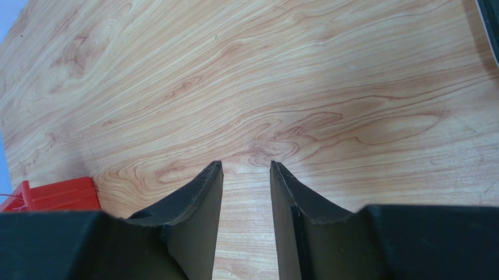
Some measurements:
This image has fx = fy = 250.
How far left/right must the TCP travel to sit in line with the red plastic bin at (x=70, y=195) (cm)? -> Left by 23.5 centimeters
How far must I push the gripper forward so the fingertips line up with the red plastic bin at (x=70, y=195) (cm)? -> 7.2 centimeters
